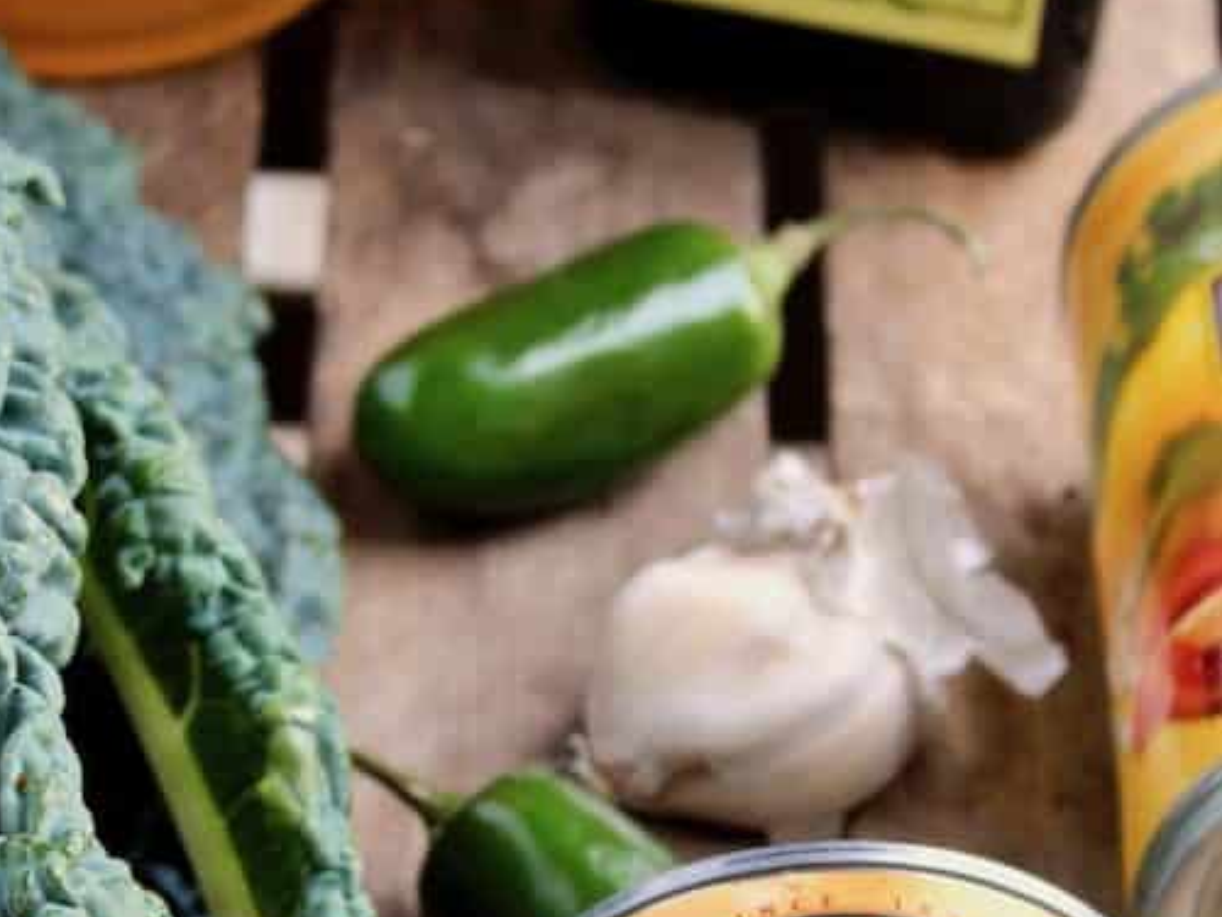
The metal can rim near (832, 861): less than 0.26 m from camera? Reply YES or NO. NO
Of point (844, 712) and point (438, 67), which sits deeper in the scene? point (438, 67)
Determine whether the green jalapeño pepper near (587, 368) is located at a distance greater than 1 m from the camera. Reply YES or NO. NO
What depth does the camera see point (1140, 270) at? about 0.666 m
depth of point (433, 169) about 0.773 m
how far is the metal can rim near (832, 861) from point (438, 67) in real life about 0.237 m
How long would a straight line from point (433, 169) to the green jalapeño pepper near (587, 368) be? about 0.075 m
